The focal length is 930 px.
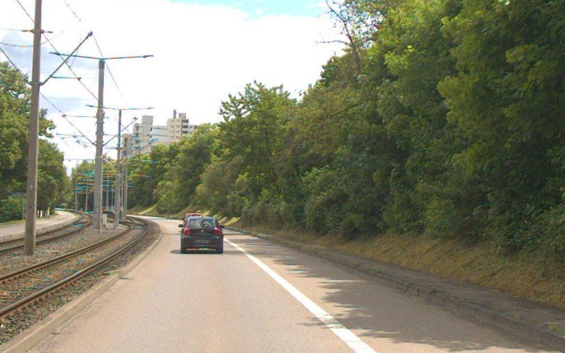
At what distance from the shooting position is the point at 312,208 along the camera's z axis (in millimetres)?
46621

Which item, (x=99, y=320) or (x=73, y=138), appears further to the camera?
(x=73, y=138)

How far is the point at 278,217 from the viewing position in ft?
212

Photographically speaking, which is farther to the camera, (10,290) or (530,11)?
(10,290)

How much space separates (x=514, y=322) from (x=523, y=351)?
2329mm

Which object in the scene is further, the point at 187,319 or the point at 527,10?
the point at 527,10

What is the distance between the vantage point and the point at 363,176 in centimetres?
3691

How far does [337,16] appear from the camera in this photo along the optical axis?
4327 centimetres

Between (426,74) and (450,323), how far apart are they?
15.4m

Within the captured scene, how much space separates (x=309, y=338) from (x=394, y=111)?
67.4ft

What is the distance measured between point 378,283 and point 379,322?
853 cm

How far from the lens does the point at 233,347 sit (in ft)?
35.6

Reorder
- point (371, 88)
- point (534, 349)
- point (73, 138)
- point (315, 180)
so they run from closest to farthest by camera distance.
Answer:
point (534, 349) → point (371, 88) → point (315, 180) → point (73, 138)

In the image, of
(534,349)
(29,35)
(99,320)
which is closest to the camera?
(534,349)

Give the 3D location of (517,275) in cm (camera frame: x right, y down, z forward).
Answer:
(482, 193, 1922)

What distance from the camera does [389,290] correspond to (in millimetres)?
20483

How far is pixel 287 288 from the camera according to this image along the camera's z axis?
2018cm

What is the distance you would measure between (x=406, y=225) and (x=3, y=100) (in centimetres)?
5459

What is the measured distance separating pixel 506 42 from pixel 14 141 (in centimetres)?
6349

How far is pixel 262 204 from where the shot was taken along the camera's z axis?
74986 millimetres

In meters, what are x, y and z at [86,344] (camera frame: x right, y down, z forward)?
(-2.31, 1.89, 10.80)

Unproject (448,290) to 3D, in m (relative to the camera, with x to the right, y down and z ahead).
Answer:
(3.17, 2.08, 17.85)

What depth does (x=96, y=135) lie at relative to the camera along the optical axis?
193 feet
